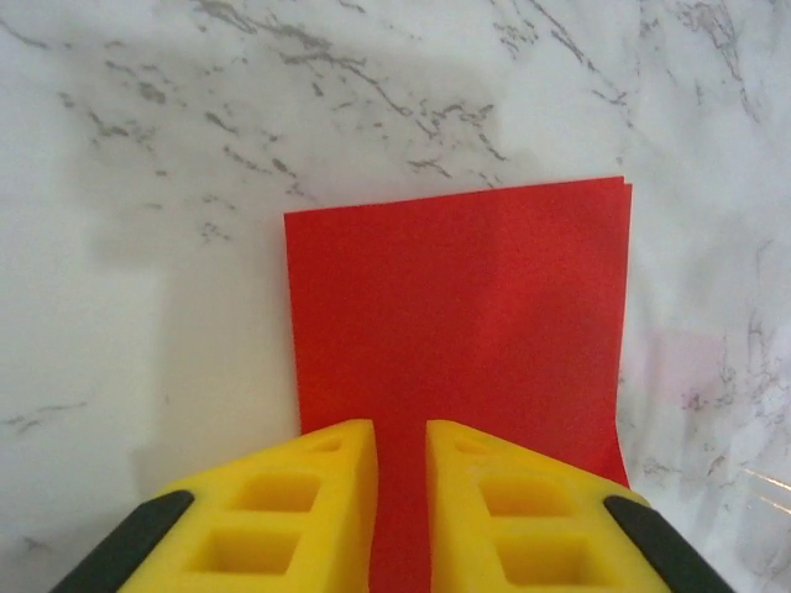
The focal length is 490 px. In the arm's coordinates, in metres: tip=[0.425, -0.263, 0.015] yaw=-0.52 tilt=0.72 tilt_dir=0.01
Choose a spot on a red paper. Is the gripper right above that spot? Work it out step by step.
Red paper: at (467, 308)
Spot straight below the gripper: (397, 444)
Offset right in the image ~ 0.017 m
Offset up in the image ~ 0.026 m
Image right, in the arm's axes = (cos(yaw), sin(yaw)) = (cos(-0.52), sin(-0.52)) = (0.868, -0.497)
Image up, in the arm's axes = (-sin(yaw), cos(yaw)) = (0.497, 0.868)
Move = offset right * image right + offset up * image up = 0.017 * (0.868, -0.497) + 0.026 * (0.497, 0.868) = (0.028, 0.014) m
New position = tip + move = (0.425, -0.263) + (0.028, 0.014) = (0.453, -0.249) m
Length of the move = sqrt(0.028**2 + 0.014**2) = 0.031 m
Lined up (within 0.02 m)? 0.031 >= 0.02, so no
